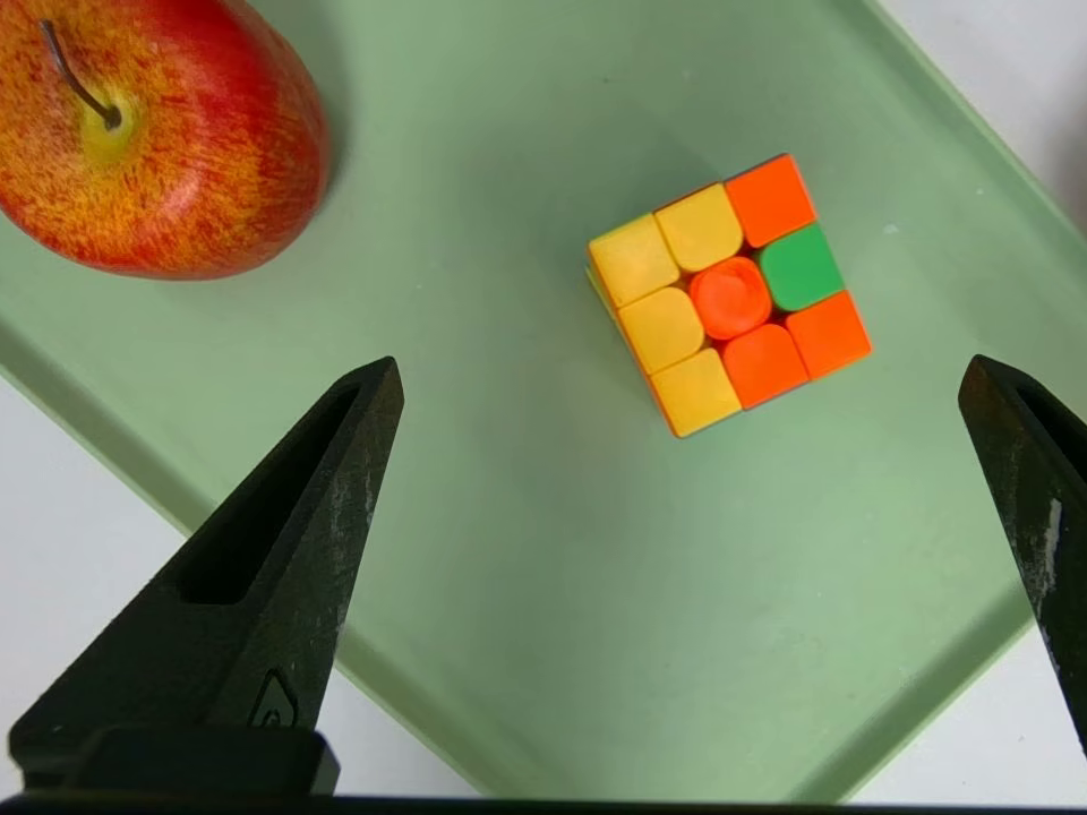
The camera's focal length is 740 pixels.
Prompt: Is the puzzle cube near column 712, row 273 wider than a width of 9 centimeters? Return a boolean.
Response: false

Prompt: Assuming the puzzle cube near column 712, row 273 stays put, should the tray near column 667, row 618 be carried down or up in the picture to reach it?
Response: up

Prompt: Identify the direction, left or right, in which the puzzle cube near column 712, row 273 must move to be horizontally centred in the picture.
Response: left

